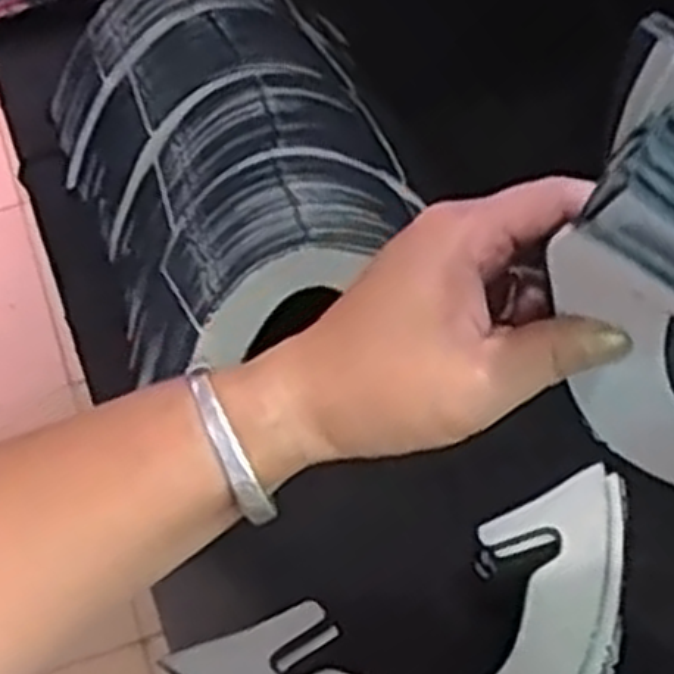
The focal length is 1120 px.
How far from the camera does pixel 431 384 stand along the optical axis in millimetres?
347

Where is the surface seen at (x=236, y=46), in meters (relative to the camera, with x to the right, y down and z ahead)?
(-0.077, -0.222, 0.876)

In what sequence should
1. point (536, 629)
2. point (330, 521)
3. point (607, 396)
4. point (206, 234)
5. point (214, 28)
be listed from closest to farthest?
point (607, 396), point (536, 629), point (330, 521), point (206, 234), point (214, 28)

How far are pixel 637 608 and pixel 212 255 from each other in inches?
13.58

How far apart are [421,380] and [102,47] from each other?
2.254ft

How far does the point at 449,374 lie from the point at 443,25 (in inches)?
43.60

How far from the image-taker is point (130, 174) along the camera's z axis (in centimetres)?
88.4

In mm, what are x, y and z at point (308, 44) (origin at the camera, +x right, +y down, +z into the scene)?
(-23, -232, 915)

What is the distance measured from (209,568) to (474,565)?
0.157 metres

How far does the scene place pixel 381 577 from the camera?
2.156 ft

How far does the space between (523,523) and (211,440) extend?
297 mm

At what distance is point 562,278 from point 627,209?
0.097 metres

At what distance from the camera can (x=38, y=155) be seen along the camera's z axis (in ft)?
3.246

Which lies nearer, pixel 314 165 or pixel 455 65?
pixel 314 165

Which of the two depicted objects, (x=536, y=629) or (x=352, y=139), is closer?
(x=536, y=629)

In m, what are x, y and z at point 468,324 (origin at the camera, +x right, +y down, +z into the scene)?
(0.042, -0.004, 0.361)

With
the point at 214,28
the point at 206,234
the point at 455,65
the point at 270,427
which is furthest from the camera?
the point at 455,65

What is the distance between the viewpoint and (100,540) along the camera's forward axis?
356 mm

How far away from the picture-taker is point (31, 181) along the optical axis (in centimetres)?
97.7

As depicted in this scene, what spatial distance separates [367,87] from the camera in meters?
1.411

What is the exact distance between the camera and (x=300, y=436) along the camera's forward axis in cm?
36.0

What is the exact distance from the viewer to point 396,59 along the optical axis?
4.570ft

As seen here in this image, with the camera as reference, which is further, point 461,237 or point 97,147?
point 97,147
